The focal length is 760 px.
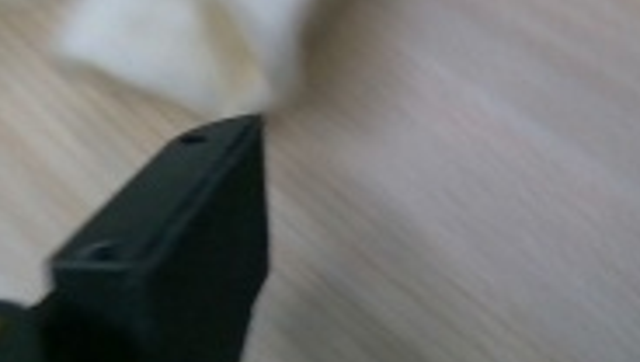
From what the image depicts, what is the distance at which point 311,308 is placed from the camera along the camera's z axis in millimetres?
113

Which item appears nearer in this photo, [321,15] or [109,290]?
[109,290]

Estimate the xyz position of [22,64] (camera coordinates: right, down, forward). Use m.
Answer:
(-0.050, -0.021, 0.139)

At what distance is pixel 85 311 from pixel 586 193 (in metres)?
0.077

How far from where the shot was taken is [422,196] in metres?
0.117

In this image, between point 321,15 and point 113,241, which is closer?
point 113,241

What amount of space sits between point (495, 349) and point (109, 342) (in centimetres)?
6.0

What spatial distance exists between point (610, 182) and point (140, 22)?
74 millimetres

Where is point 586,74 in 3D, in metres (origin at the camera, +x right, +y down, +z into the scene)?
(0.044, -0.018, 0.120)

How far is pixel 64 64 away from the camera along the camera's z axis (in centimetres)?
13.7

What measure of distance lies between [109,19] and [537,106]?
0.226 ft

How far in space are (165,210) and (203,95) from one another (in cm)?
4.1

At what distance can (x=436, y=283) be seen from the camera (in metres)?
0.111

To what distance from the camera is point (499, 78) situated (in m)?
0.123

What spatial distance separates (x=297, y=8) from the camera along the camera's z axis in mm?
89

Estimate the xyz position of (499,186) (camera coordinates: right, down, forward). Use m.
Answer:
(0.028, 0.001, 0.115)

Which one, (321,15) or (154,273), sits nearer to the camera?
(154,273)

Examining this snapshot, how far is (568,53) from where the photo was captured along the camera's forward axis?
0.402 ft

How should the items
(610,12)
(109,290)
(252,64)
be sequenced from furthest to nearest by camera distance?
(610,12), (252,64), (109,290)

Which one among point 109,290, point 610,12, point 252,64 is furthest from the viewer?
point 610,12

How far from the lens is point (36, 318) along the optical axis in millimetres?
62

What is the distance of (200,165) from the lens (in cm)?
7.7
